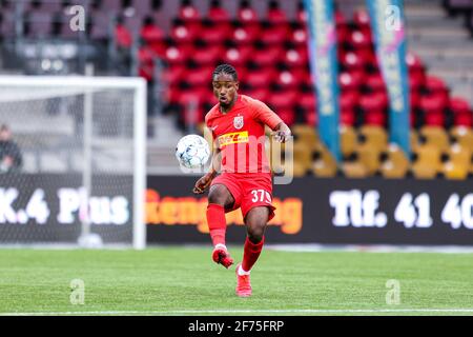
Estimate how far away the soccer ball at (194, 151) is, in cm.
1124.2
